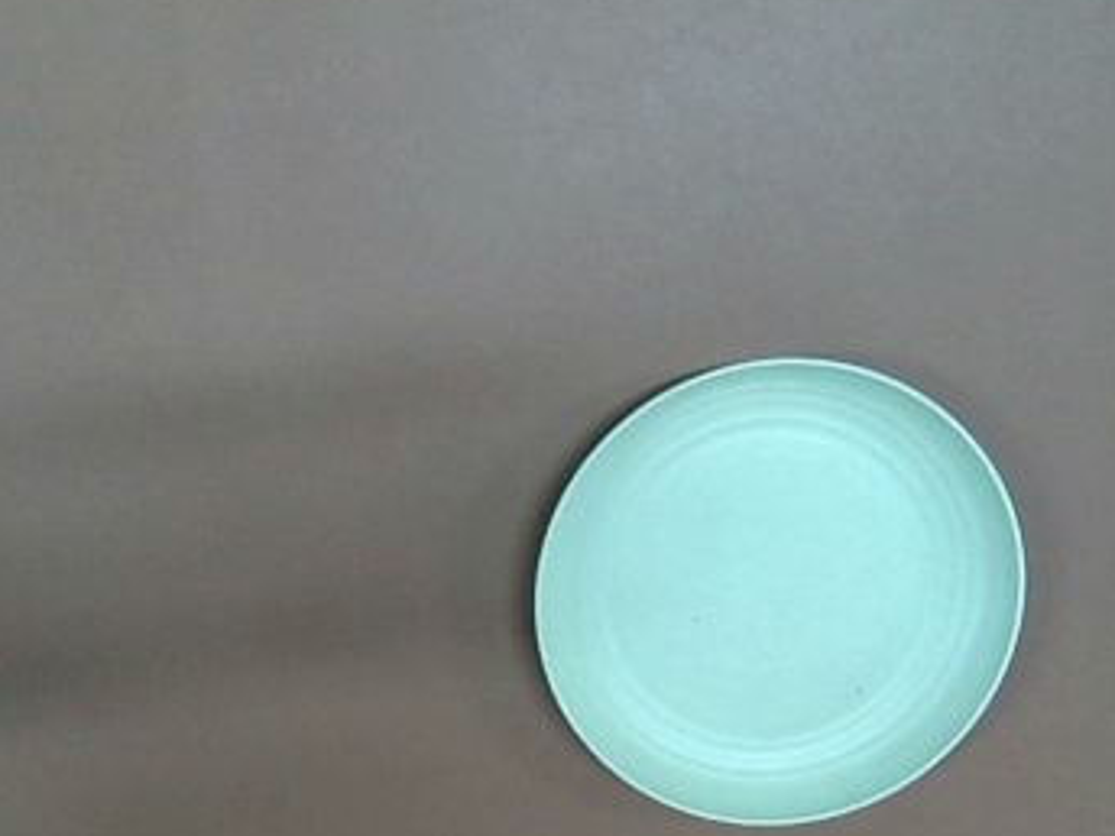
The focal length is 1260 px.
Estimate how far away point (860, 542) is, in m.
0.583
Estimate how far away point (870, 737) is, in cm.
60.2
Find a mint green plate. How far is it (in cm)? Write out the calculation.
Location: (779, 565)
Edges: (536, 592), (1022, 592)
Span in pixels = 1022 − 536 = 486 px
Actual span ≈ 22.4 cm
Depth = focal length × actual span ÷ span in pixels = 1260 × 22.4 ÷ 486 = 58.1 cm
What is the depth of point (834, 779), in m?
0.604
